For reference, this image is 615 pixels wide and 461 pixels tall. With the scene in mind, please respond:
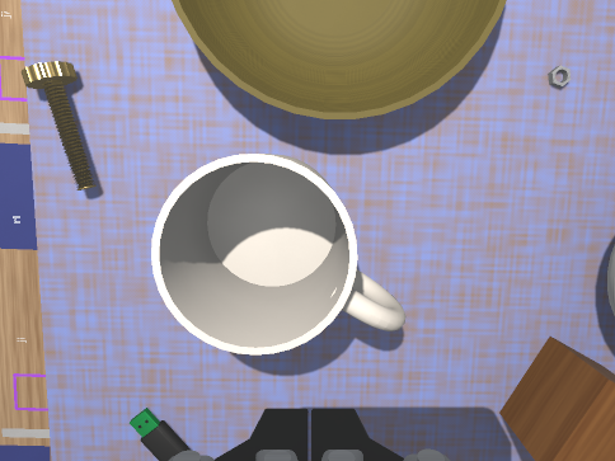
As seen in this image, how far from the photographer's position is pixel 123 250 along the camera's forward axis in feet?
0.921

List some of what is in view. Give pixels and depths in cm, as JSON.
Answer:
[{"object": "block", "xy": [582, 422], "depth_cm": 23.4}, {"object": "bolt", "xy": [64, 120], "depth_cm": 25.4}, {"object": "bowl", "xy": [338, 8], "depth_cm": 25.7}, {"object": "nut", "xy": [563, 71], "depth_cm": 26.3}, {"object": "mug", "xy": [262, 257], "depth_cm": 27.7}, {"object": "USB stick", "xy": [158, 436], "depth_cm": 28.9}]

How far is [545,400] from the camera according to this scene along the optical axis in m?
0.264

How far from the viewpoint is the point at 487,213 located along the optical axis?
10.92 inches

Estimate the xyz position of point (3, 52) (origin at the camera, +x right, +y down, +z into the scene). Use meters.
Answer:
(-0.160, -0.094, 0.265)

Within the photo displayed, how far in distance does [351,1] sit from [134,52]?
0.117 meters

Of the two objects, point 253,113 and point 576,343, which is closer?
point 253,113

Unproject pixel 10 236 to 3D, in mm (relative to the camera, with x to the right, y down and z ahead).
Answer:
(-165, 3, 280)

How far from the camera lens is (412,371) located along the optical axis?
0.292m

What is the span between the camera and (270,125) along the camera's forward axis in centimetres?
27.0

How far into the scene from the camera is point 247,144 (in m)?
0.272

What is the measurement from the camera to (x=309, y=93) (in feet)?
0.792

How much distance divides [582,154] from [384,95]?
12.5cm

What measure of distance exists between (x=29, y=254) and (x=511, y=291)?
275mm

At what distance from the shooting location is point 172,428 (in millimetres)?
297

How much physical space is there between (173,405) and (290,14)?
9.07 inches
